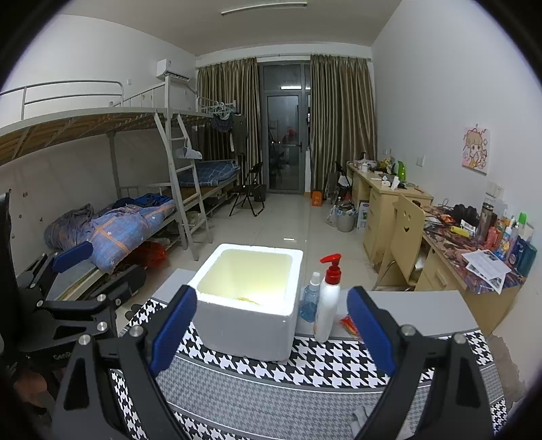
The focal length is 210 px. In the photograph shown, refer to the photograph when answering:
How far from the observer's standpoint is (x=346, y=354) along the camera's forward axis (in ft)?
1.13

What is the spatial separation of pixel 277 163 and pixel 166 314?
13.155 ft

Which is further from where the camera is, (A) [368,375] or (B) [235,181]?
(B) [235,181]

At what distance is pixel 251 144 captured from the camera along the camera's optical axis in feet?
11.71

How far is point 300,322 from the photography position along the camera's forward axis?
440 mm

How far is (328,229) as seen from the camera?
2.59m

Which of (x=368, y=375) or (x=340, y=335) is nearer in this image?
(x=368, y=375)

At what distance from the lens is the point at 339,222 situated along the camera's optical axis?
2505mm

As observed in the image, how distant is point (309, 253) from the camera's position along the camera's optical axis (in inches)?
82.50

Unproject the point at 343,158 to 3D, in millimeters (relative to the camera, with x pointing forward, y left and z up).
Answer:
(3387, -1284, 1282)

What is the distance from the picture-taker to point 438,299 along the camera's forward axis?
435 mm

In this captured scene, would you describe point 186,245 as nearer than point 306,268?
No

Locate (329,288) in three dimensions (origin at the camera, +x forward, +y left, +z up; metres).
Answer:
(0.338, -0.099, -0.099)

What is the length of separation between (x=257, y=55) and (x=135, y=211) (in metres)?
3.52

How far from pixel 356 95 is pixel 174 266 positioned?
149.45 inches

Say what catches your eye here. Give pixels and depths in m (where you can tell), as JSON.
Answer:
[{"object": "yellow foam-net sleeve", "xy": [249, 300]}, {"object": "black-and-white houndstooth cloth", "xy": [322, 364], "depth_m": 0.333}, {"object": "small clear blue bottle", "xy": [310, 301]}, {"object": "white square styrofoam box", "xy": [250, 333], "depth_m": 0.300}]

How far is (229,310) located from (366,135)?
3.79m

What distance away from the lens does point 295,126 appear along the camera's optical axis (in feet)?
11.46
